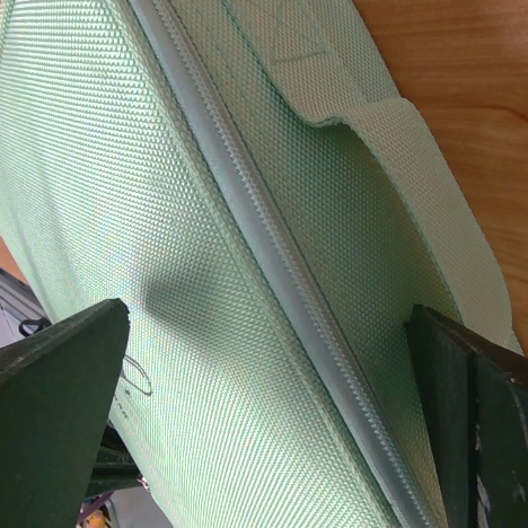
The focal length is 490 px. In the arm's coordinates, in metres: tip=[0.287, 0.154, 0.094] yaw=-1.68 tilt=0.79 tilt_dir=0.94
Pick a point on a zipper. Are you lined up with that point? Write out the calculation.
Zipper: pixel (305, 305)
Where the gripper would land if it went straight down: (265, 313)
Error right in the picture ~ 0.025 m
Error up in the picture ~ 0.021 m
Picture right, in the arm's axes = (cos(yaw), sin(yaw)) = (cos(-1.68), sin(-1.68)) = (-0.109, -0.994)
Picture up, in the arm's axes = (-sin(yaw), cos(yaw)) = (0.994, -0.109)
Move = error right * picture right + error up * picture up = 0.025 * (-0.109, -0.994) + 0.021 * (0.994, -0.109) = (0.018, -0.027) m
Target = tip + move = (0.287, 0.154) + (0.018, -0.027) = (0.305, 0.127) m
Length of the move = sqrt(0.018**2 + (-0.027)**2) = 0.032 m
Lined up (within 0.02 m)? 0.032 >= 0.02, so no
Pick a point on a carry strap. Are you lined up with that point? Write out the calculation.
Carry strap: pixel (315, 81)
Where the gripper would land if it went straight down: (265, 313)
Error right in the picture ~ 0.000 m
Error up in the picture ~ 0.065 m
Picture right, in the arm's axes = (cos(yaw), sin(yaw)) = (cos(-1.68), sin(-1.68)) = (-0.109, -0.994)
Picture up, in the arm's axes = (-sin(yaw), cos(yaw)) = (0.994, -0.109)
Move = error right * picture right + error up * picture up = 0.000 * (-0.109, -0.994) + 0.065 * (0.994, -0.109) = (0.065, -0.007) m
Target = tip + move = (0.287, 0.154) + (0.065, -0.007) = (0.352, 0.147) m
Length of the move = sqrt(0.065**2 + (-0.007)**2) = 0.065 m
Lined up (within 0.02 m)? 0.065 >= 0.02, so no
